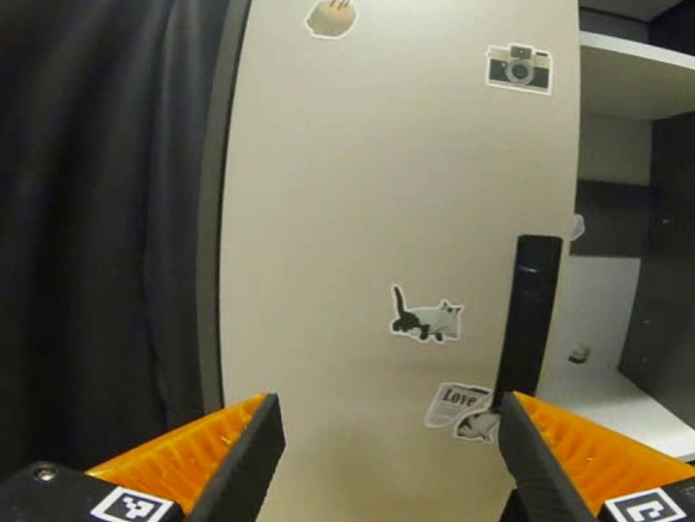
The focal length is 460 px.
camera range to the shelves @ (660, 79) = 32.3 centimeters
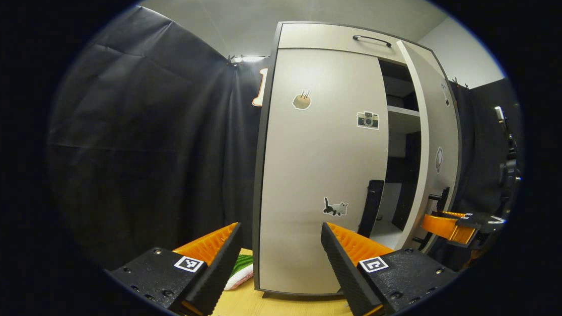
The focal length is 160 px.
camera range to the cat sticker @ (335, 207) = 29.2 centimeters
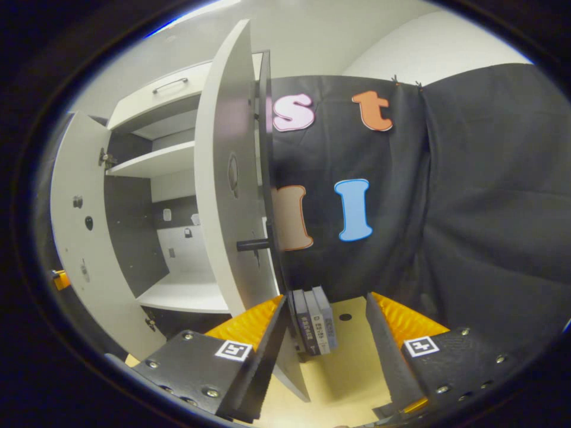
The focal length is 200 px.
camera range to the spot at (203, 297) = 37.1 centimeters
